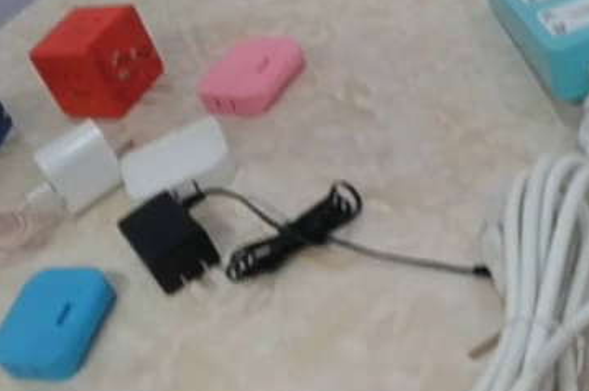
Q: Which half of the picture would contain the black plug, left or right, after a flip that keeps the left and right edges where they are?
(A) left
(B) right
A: A
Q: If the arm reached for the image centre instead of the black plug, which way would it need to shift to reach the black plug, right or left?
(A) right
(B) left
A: B
